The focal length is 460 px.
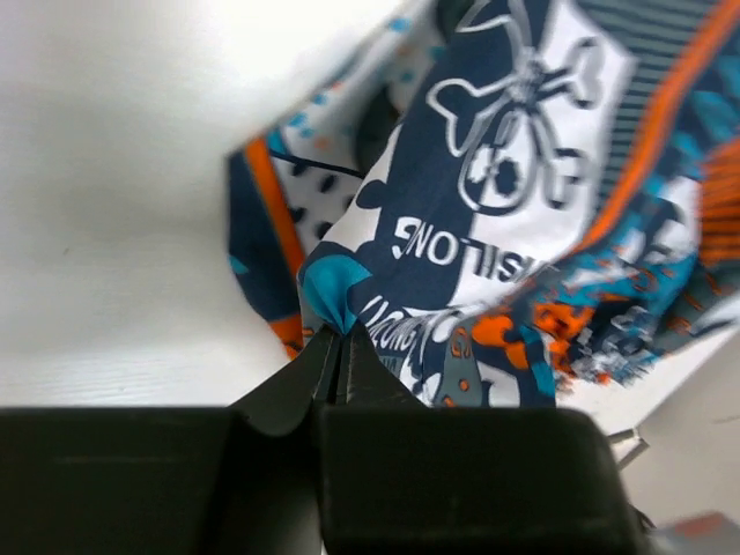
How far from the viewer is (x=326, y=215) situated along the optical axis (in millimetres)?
199

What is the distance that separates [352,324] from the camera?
0.137 meters

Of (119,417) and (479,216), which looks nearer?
(119,417)

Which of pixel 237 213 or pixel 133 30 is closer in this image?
pixel 133 30

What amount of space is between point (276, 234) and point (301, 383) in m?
0.117

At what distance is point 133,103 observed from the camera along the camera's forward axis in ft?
0.473

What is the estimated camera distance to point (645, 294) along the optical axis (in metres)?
0.315

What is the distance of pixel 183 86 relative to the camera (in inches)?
5.79

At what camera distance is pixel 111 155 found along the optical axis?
0.152 meters

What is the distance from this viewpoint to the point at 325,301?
138mm

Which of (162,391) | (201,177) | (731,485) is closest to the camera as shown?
(201,177)

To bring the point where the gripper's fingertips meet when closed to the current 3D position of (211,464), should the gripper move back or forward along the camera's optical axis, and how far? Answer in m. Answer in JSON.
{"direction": "back", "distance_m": 0.116}

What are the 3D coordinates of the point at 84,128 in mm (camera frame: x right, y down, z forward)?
(-90, -51, 143)

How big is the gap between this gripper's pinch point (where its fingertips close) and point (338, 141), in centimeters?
8.2

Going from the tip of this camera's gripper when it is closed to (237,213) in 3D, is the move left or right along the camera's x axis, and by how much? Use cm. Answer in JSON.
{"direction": "left", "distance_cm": 4.7}

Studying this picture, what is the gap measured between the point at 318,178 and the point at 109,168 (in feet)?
0.257

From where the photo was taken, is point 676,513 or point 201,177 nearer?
point 201,177

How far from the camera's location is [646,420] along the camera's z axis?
30.47 inches

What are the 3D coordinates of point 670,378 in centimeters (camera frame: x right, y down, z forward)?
(46.0, 14.1, 66.2)

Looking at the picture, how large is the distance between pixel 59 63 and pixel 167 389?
162mm

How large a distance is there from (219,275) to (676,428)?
2.718 feet

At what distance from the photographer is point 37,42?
12.4cm

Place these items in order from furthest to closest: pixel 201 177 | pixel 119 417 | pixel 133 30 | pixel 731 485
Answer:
pixel 731 485 > pixel 201 177 > pixel 133 30 > pixel 119 417

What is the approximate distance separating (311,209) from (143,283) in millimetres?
79

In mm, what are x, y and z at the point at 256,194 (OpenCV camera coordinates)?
(-44, -37, 184)

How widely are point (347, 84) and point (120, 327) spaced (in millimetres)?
144

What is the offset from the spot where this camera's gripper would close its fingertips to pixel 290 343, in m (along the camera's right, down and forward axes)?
(-0.033, 0.015, 0.091)
